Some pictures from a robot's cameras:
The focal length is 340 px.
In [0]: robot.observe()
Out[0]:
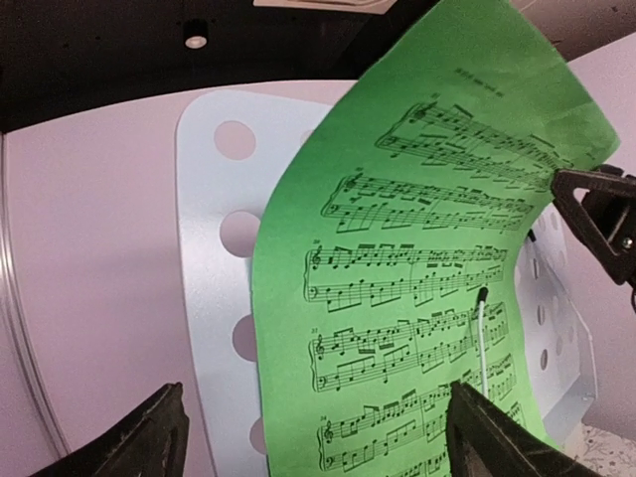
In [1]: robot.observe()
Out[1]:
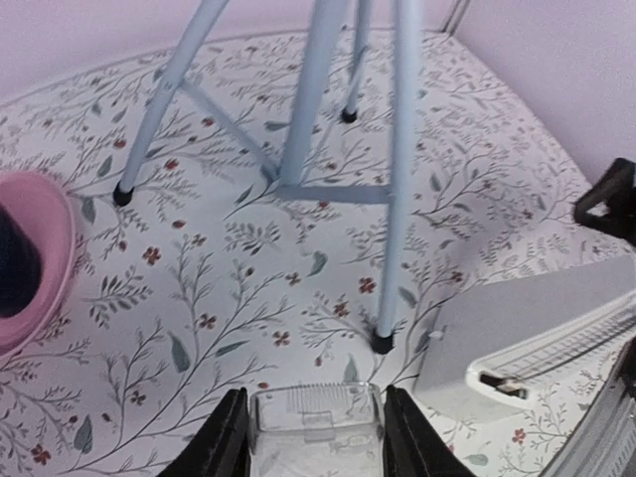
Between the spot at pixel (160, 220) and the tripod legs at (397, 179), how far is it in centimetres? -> Approximately 22.7 cm
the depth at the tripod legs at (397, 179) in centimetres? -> Approximately 17.2 cm
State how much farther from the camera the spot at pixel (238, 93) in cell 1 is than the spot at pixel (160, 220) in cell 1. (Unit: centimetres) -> Approximately 10.5 cm
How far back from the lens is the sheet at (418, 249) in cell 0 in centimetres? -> Approximately 17.3 cm
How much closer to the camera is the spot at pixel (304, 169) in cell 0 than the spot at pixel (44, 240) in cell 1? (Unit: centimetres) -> 13.2 cm
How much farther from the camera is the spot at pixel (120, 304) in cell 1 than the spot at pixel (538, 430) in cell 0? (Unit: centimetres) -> 6.1 cm
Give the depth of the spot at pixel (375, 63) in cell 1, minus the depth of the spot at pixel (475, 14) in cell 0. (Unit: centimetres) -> 42.9 cm
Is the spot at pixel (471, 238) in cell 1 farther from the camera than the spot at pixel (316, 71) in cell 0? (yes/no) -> No
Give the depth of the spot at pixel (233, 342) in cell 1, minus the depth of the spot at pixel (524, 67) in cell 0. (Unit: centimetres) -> 16.4 cm
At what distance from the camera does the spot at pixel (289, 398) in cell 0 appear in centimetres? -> Approximately 12.7 cm
